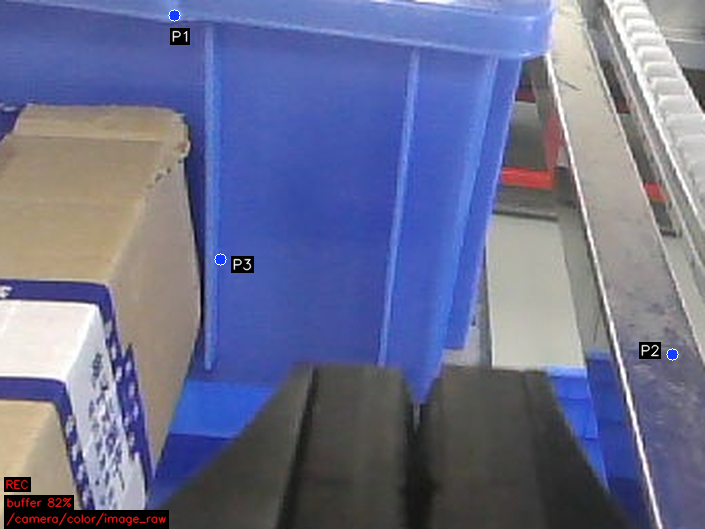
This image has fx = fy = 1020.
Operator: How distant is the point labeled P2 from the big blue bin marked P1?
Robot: Roughly 9.5 in.
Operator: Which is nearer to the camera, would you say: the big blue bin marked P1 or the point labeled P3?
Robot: The big blue bin marked P1, I think.
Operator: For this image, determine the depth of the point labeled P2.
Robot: It's about 16.4 in away.
